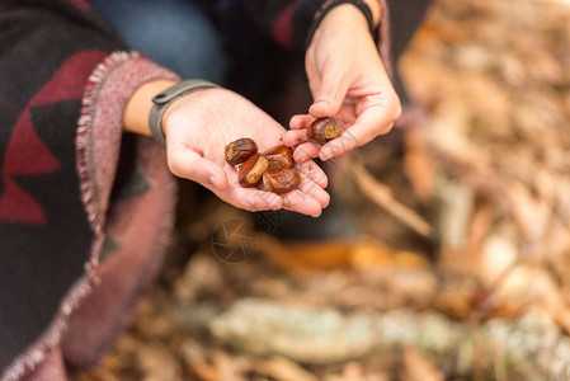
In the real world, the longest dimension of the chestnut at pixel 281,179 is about 29 mm.
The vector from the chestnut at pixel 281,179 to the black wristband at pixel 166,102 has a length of 129 mm.
